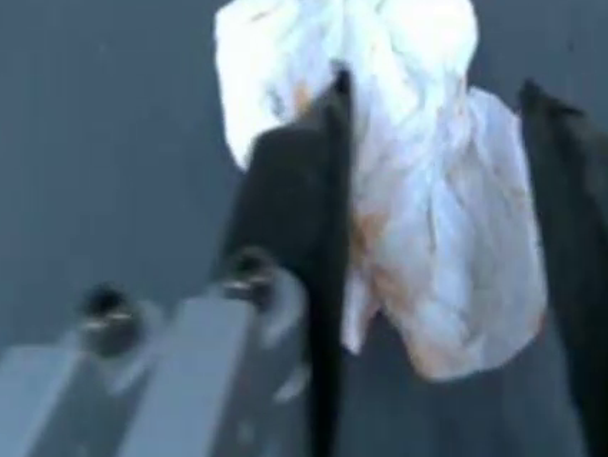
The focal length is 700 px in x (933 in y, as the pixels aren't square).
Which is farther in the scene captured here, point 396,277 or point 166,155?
point 166,155

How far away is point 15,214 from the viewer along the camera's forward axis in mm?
147

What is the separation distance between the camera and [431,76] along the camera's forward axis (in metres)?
0.127

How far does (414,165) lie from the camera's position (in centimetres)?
12.4

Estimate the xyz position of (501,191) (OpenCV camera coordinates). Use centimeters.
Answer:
(3.6, -0.5, 12.4)

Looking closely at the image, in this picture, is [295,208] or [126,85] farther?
[126,85]

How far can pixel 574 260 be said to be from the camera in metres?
0.097

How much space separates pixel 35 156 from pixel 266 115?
0.172 ft

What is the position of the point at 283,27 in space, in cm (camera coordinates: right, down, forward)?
(-0.4, -3.0, 13.8)

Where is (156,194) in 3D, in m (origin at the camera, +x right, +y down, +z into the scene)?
(-0.030, -0.006, 0.150)

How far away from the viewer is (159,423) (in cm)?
6.7

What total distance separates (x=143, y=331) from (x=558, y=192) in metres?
0.062

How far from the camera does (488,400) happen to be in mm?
135

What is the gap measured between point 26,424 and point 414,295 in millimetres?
69

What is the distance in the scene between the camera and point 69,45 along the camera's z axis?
16.4 cm

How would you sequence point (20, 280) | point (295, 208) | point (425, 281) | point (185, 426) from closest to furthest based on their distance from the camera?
point (185, 426) < point (295, 208) < point (425, 281) < point (20, 280)

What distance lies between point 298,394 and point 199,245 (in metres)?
0.065

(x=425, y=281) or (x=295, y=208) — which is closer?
(x=295, y=208)

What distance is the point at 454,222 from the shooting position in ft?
0.400

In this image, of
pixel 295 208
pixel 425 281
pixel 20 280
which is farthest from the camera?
pixel 20 280

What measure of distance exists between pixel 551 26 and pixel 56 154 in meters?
0.120

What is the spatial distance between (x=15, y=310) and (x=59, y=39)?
0.050 m

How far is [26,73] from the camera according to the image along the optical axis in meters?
0.160
